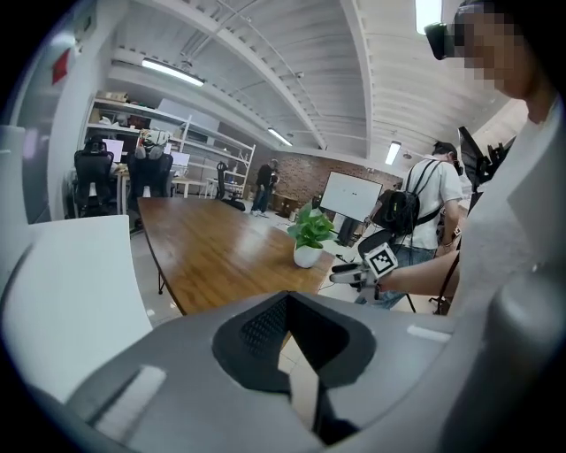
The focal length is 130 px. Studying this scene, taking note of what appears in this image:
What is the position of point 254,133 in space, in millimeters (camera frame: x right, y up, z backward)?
(-1017, 3024, -3757)

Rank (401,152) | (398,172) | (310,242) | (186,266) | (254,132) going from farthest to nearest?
(254,132)
(398,172)
(401,152)
(310,242)
(186,266)

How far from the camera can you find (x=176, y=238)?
0.363 meters

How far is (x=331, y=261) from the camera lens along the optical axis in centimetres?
56.6

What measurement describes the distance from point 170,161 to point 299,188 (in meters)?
4.076

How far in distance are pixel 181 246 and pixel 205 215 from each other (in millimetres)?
336

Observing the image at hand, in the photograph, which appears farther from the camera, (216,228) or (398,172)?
(398,172)

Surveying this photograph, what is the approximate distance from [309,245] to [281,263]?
4.36 inches

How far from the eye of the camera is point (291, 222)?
4318 millimetres

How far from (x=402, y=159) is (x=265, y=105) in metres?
3.912

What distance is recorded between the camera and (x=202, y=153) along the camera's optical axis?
3.363 metres

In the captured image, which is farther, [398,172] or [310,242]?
[398,172]

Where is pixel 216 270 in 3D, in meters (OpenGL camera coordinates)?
(-0.174, -0.109, -0.305)

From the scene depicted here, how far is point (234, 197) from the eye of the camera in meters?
2.359

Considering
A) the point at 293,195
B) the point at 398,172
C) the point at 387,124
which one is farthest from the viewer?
the point at 293,195

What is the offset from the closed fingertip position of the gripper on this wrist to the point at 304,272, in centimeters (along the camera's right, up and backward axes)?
(5.3, -9.7, -31.1)

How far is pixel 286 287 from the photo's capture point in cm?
33.0

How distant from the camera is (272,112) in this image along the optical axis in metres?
2.964

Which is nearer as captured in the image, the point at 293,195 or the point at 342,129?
the point at 342,129

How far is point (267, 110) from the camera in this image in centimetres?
287.5

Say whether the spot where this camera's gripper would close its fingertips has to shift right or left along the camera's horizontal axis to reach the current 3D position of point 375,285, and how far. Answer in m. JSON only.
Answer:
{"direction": "right", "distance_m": 0.241}

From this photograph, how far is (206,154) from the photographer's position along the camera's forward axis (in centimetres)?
347.1

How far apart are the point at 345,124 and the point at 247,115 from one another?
2581 millimetres

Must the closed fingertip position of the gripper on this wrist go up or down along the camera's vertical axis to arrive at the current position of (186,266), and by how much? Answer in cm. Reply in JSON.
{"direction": "down", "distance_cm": 4.3}

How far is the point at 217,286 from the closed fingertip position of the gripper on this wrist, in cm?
22.9

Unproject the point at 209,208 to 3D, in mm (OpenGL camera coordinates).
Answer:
(-479, 115, -769)

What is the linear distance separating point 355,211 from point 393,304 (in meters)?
2.314
